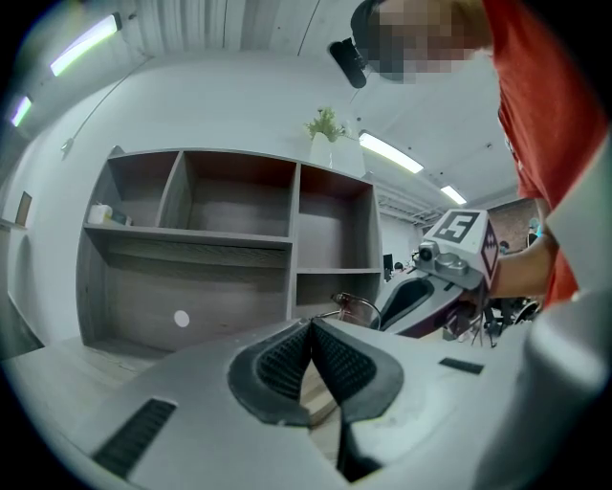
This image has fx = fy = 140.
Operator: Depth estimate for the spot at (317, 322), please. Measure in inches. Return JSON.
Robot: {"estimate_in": 3.9}
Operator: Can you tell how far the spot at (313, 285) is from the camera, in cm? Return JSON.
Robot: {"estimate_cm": 44.4}
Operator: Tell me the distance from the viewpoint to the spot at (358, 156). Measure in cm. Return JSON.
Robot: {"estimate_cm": 61.4}
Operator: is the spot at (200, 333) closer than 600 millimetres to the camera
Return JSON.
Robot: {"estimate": true}
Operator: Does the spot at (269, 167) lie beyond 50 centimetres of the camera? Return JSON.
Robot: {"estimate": false}
